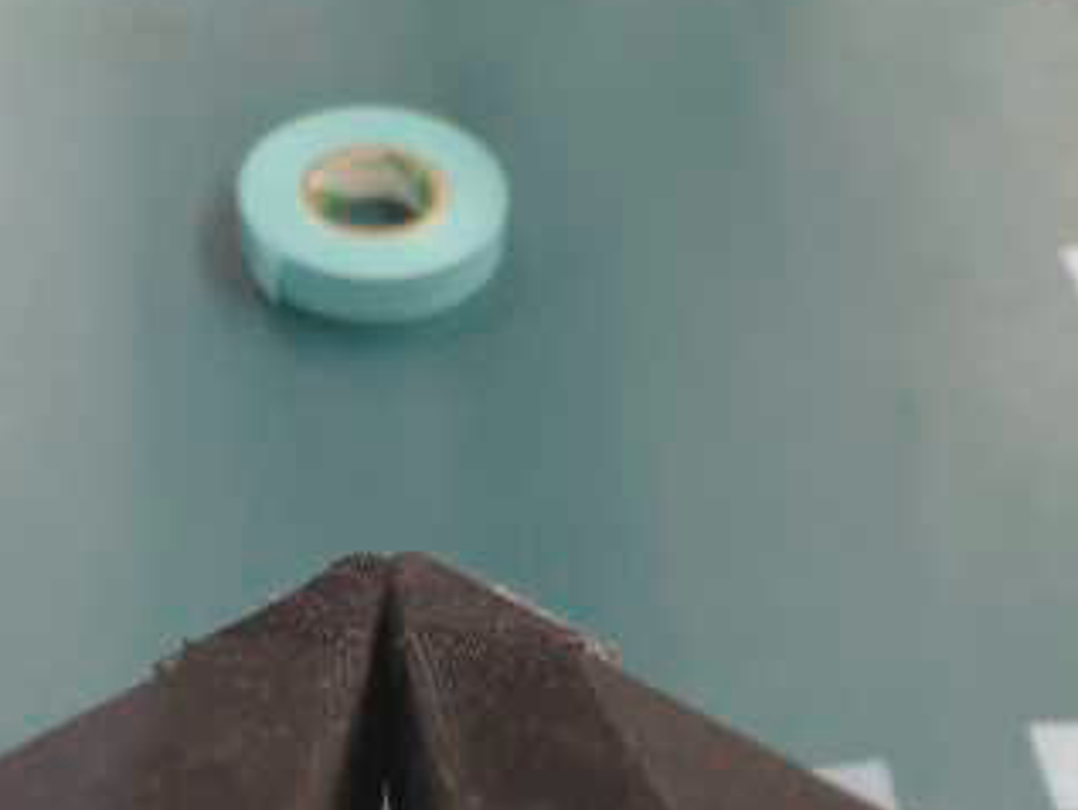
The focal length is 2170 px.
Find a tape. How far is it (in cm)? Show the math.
Location: (368, 209)
Opposite edges: (239, 214), (504, 214)
Size in pixels = 504 - 239 = 265 px
Real size ≈ 5.2 cm
Distance = focal length × real size / size in pixels = 2170 × 5.2 / 265 = 42.6 cm
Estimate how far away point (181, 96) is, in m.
0.460
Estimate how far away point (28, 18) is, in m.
0.478
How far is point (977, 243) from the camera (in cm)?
43.8
